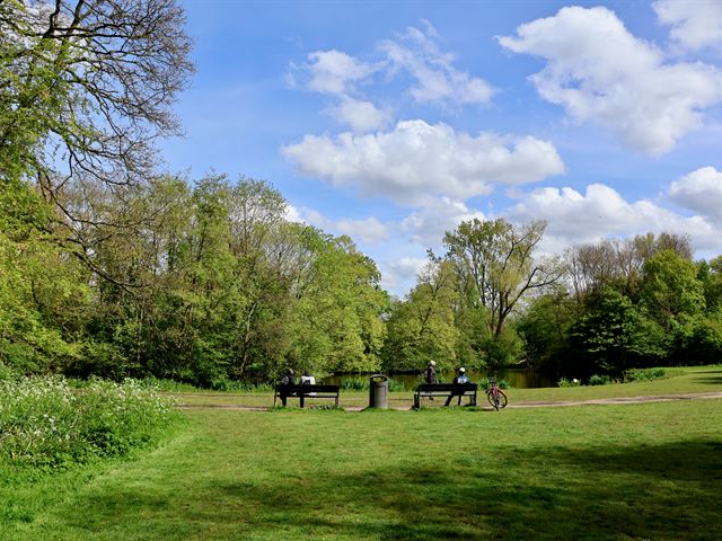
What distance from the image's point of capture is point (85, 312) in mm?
26675

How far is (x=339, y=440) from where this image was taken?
10908 mm

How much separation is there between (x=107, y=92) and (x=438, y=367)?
116 feet

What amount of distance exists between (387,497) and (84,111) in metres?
11.1

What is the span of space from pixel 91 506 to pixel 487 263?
50.5 m

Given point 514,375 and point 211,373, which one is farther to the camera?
point 514,375

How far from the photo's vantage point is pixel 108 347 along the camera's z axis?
91.6 feet

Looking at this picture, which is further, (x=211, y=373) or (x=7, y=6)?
(x=211, y=373)

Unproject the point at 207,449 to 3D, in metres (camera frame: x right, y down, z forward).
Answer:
(-2.67, 3.10, 10.05)

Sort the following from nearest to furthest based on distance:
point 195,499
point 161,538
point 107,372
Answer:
point 161,538
point 195,499
point 107,372

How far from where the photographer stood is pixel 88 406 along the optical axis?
1061 centimetres

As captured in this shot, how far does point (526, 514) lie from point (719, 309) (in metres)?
50.2

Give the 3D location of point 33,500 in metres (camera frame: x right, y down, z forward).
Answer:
(-3.74, 2.64, 6.63)

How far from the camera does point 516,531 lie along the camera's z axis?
17.9 feet

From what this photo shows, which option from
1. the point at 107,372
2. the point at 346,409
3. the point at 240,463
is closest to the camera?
the point at 240,463

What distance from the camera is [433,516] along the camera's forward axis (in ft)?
19.6

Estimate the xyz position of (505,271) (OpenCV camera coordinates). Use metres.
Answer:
(13.42, 0.06, 53.57)

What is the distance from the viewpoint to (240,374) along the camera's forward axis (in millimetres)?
30322

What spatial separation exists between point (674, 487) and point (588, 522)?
1931 mm

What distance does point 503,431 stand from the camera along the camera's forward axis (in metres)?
11.6

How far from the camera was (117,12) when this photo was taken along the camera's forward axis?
13015mm

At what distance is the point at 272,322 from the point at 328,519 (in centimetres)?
2432

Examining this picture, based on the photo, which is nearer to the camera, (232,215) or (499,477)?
(499,477)
